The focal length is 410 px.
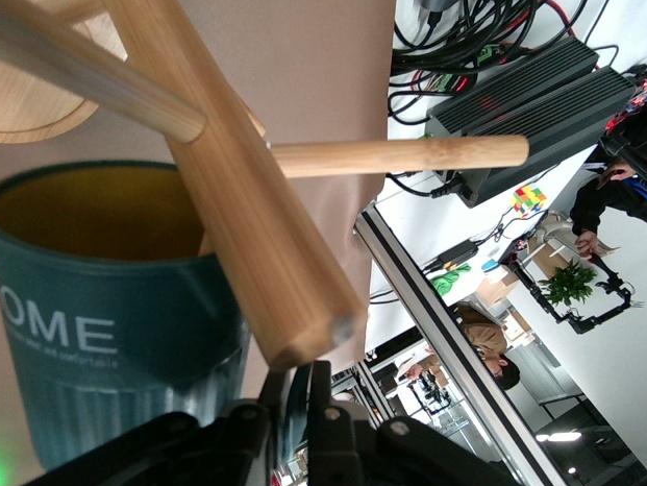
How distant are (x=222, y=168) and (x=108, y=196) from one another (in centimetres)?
6.9

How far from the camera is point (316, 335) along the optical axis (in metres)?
0.080

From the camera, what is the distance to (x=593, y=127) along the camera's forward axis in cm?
58.2

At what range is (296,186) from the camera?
53.1 centimetres

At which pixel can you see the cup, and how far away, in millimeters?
(104, 324), 101 millimeters

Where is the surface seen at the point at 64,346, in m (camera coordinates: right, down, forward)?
(-0.067, 0.027, 0.104)

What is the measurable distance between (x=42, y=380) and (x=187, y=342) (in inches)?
1.63

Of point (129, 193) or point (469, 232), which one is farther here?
point (469, 232)

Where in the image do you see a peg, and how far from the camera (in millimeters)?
(406, 155), 148 millimeters

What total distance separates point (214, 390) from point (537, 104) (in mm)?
576

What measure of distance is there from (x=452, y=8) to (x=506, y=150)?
37.0cm

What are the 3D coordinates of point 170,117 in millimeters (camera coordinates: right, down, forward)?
(-36, -29, 94)

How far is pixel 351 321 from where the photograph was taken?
8.3 centimetres

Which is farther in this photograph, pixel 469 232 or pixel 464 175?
pixel 469 232

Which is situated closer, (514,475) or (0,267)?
(0,267)

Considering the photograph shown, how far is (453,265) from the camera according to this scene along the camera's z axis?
119.8cm

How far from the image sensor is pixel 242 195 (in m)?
0.092

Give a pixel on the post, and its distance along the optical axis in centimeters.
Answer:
(240, 231), 8.9 centimeters

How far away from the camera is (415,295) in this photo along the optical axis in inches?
23.56

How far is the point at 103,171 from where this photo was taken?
13.8cm
